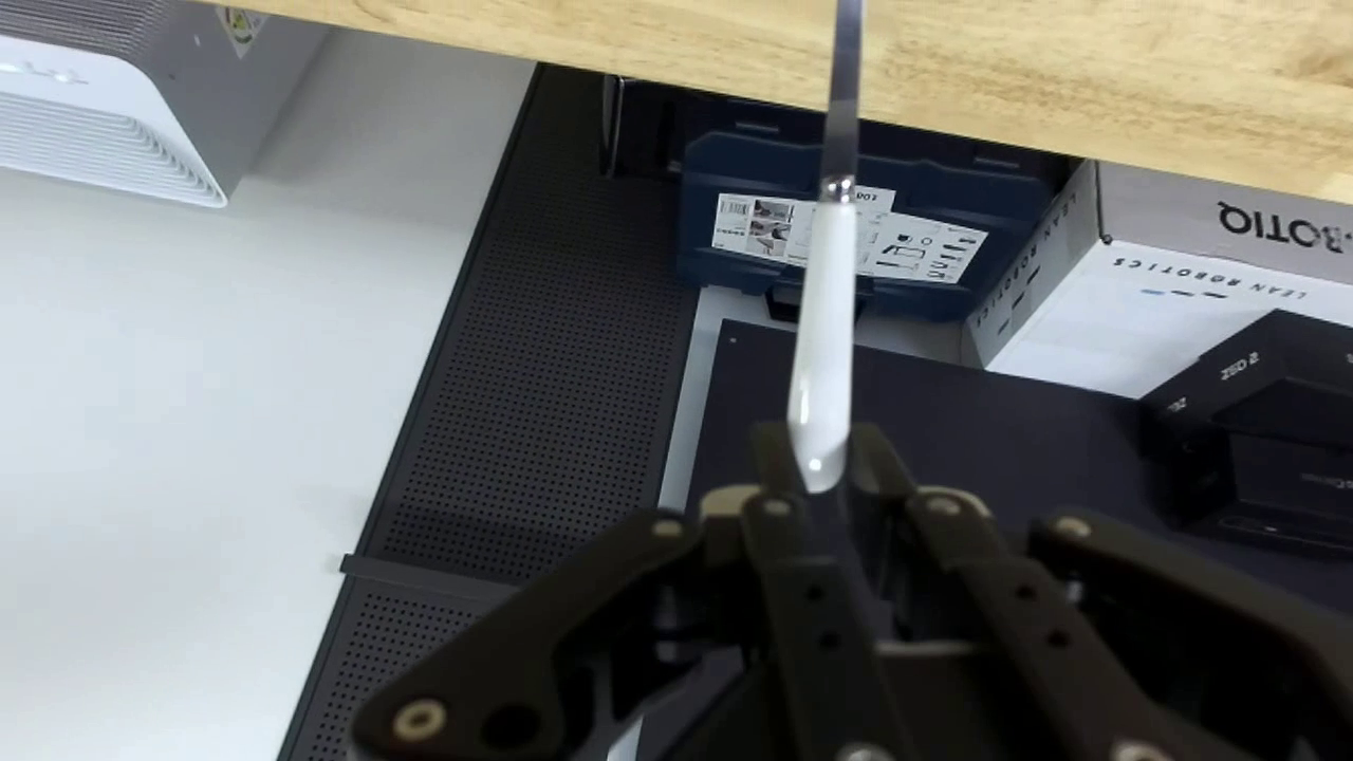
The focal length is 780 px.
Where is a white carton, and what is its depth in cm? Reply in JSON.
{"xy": [1167, 255], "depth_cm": 69.9}
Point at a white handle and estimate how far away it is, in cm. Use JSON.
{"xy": [819, 382], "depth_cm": 15.7}
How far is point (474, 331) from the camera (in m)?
0.976
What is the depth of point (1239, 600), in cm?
10.2
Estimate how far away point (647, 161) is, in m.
0.929
